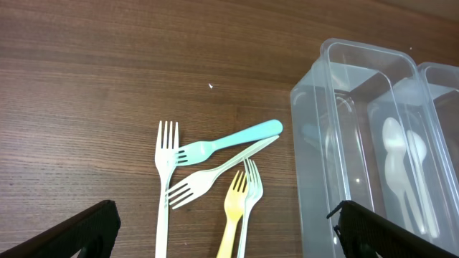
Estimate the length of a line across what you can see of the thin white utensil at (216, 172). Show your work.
Actual span ~ 15.4 cm
Endpoints: (170, 199), (275, 139)
Apparent span = sqrt((275 - 170)**2 + (199 - 139)**2) = 121 px
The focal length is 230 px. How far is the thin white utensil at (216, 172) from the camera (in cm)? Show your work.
Distance from the camera = focal length * actual span / apparent span = 230 * 15.4 / 121 = 29.3 cm
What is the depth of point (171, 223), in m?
0.254
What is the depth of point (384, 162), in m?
0.336
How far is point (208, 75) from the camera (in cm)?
32.6
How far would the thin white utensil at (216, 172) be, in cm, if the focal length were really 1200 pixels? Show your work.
Distance from the camera = focal length * actual span / apparent span = 1200 * 15.4 / 121 = 152.7 cm
